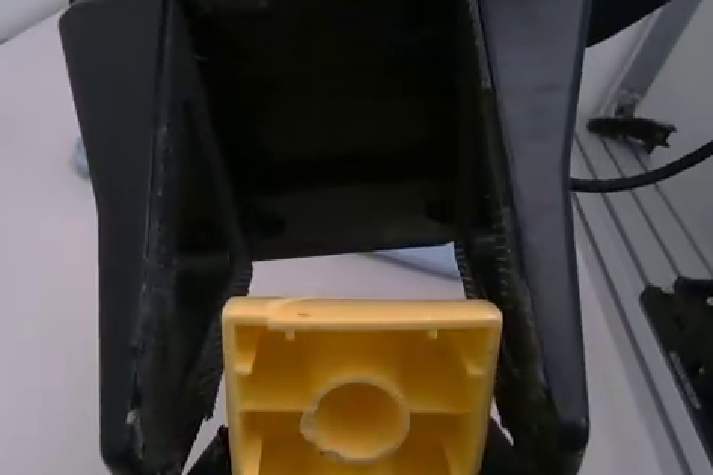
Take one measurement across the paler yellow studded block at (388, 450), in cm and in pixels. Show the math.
Real span ≈ 3.1 cm
Endpoints: (231, 450), (481, 450)
Span in pixels = 481 − 231 = 250 px
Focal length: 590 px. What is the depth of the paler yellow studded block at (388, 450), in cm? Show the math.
Distance from the camera = focal length × real span / span in pixels = 590 × 3.1 / 250 = 7.3 cm
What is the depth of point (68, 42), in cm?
9.7
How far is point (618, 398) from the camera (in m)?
0.446
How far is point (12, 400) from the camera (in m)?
0.331
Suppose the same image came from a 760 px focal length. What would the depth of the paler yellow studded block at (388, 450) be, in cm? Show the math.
Distance from the camera = focal length × real span / span in pixels = 760 × 3.1 / 250 = 9.4 cm
